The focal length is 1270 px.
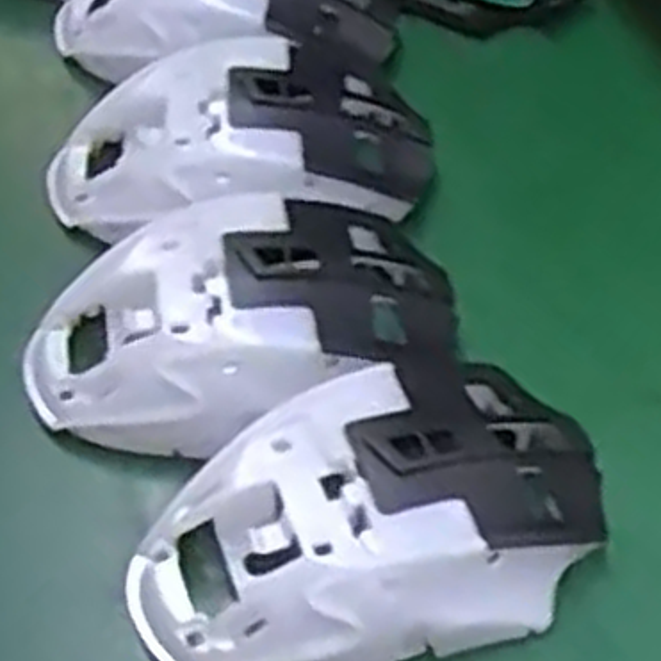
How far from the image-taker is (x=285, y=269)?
32.9 cm

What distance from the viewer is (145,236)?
1.114 ft

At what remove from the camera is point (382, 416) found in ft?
0.996

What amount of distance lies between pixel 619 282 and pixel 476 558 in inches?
4.49

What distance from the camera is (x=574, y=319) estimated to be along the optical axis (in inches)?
14.20

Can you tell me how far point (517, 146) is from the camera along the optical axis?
0.397 m

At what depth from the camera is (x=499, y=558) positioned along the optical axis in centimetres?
29.8

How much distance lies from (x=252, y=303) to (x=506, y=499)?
0.080m

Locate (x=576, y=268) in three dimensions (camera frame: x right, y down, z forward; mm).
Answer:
(72, -18, 372)

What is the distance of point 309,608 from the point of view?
0.286 meters

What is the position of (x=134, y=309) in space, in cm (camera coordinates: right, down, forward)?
(-5.2, -0.6, 33.2)

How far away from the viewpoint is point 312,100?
36.8 cm

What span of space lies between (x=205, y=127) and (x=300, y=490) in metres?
0.120

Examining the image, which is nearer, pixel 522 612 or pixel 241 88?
pixel 522 612

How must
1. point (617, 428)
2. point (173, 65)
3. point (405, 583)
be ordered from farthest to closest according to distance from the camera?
1. point (173, 65)
2. point (617, 428)
3. point (405, 583)

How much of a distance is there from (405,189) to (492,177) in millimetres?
32

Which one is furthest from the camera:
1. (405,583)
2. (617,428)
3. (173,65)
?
(173,65)

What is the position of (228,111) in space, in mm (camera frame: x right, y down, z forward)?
(-29, -63, 361)

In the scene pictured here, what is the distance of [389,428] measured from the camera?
300mm

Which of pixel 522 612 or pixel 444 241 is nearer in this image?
pixel 522 612

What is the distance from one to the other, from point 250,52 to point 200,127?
0.033 meters

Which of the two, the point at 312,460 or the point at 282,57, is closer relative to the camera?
the point at 312,460

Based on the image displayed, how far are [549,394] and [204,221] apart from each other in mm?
103
